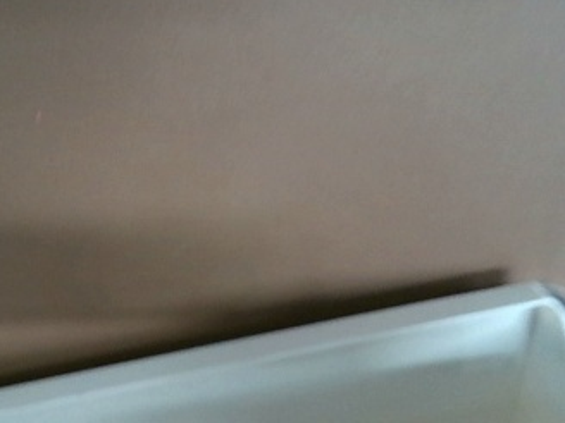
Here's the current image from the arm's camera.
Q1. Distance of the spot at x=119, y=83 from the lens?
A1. 0.191 metres

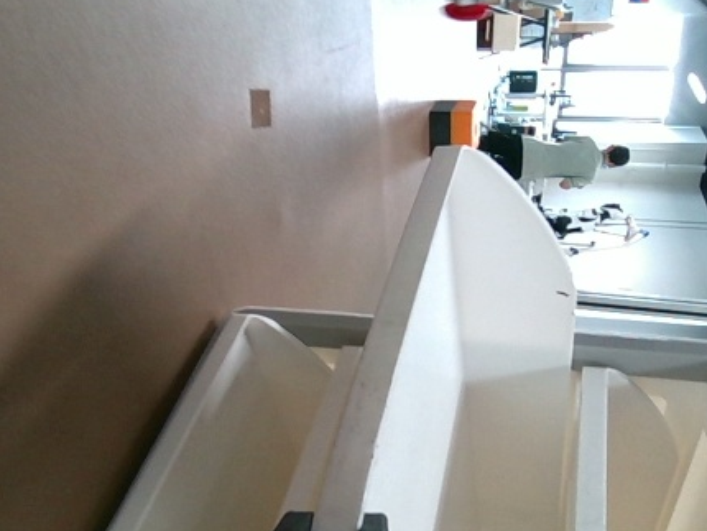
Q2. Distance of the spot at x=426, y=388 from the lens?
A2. 0.257 metres

